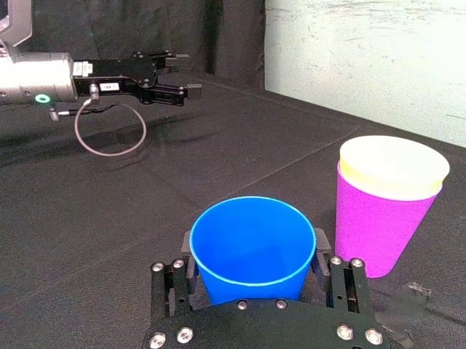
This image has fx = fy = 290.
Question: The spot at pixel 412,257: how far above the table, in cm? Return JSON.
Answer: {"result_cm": 0.0}

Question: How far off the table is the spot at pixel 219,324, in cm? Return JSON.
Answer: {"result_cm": 8.7}

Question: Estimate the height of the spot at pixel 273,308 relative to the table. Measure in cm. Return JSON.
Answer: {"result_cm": 8.7}

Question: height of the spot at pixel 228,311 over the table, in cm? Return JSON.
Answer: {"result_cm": 8.7}

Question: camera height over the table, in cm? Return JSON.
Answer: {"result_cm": 18.4}

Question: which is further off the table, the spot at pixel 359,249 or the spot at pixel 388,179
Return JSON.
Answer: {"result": "spot at pixel 388,179"}

